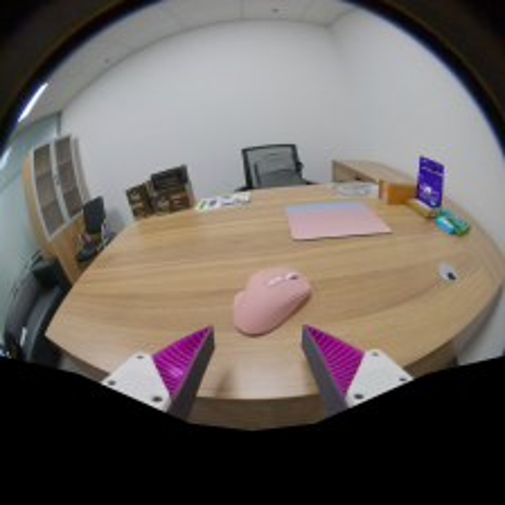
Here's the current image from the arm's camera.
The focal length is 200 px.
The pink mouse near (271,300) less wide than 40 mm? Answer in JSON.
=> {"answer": false}
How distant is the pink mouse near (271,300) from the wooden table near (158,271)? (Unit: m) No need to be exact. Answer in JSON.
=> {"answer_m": 0.27}
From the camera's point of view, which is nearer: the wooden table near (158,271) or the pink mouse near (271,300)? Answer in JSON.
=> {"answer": "pink mouse"}
